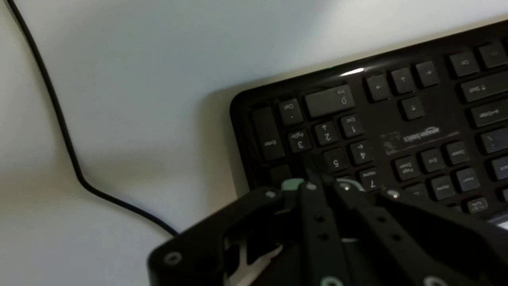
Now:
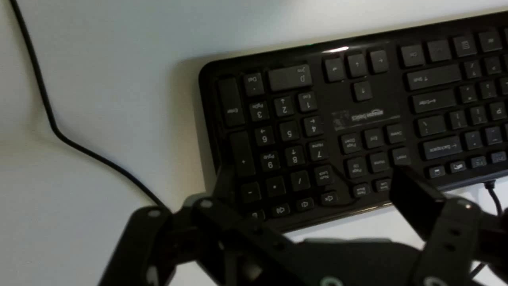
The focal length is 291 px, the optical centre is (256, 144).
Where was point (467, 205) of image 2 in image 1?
on the gripper
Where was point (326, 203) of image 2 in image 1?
hidden
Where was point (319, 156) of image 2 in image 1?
[372, 186]
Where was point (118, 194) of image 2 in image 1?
[149, 245]
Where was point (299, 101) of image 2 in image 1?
[343, 125]
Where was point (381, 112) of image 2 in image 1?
[437, 129]
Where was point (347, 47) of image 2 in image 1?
[387, 62]
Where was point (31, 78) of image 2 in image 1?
[54, 127]
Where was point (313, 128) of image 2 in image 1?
[362, 154]
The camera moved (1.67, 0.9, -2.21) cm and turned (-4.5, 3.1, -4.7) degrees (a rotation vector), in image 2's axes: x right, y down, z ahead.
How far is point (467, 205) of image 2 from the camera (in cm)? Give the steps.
In image 1: it moves with the camera, so can't triangulate
Depth: about 11.4 cm
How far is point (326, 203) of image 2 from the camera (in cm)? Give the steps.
In image 1: hidden, so can't triangulate
Depth: about 22.0 cm
